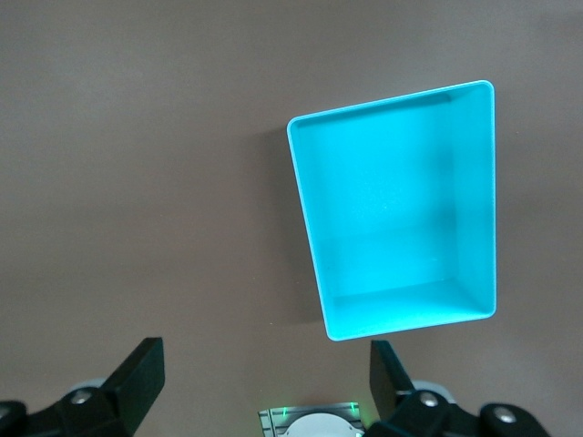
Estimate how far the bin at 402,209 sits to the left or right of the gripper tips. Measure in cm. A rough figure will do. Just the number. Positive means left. -18
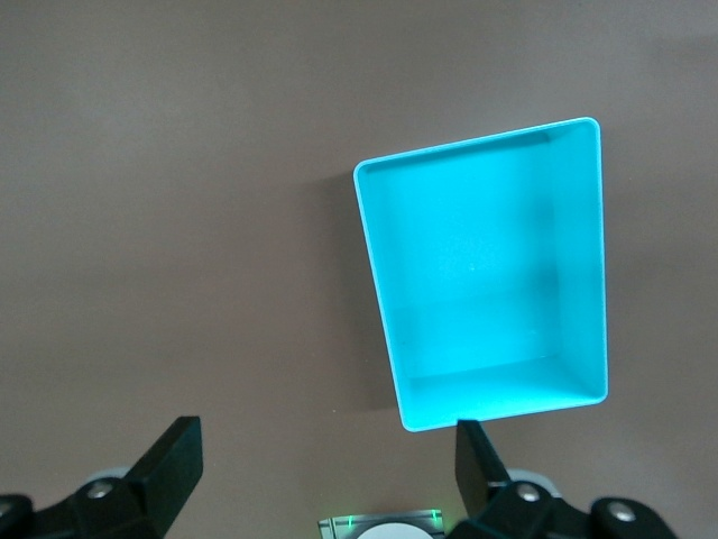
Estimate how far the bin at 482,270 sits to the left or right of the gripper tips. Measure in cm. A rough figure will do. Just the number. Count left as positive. -17
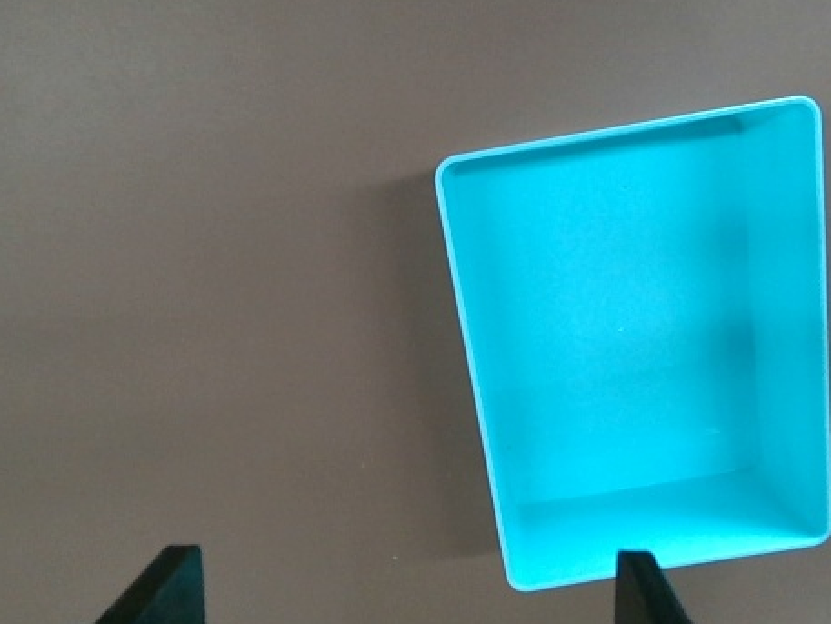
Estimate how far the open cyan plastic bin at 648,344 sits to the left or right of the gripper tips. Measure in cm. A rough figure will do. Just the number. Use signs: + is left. -17
